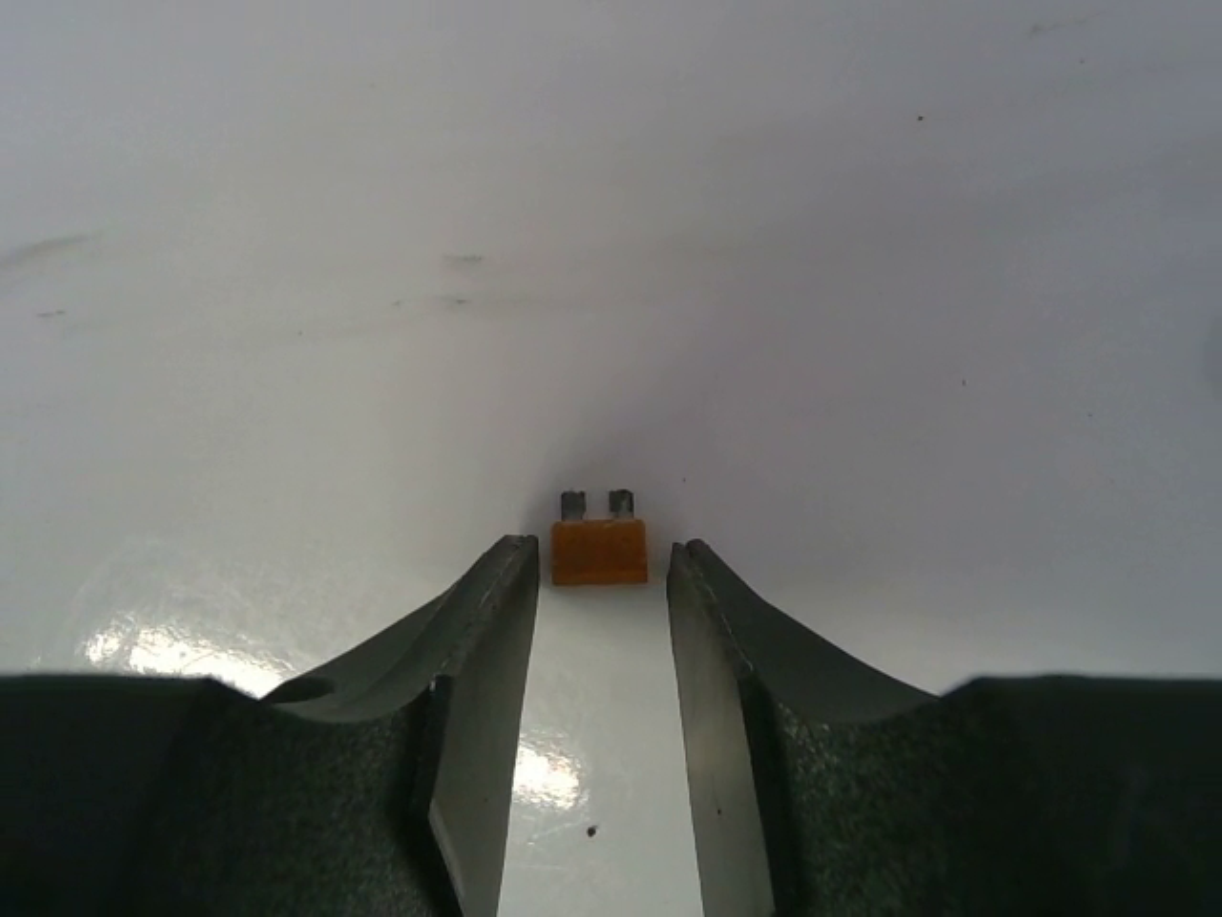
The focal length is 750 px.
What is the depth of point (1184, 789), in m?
0.03
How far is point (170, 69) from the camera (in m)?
0.13
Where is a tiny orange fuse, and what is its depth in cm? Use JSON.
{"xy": [596, 553], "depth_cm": 14.7}
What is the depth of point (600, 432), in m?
0.14
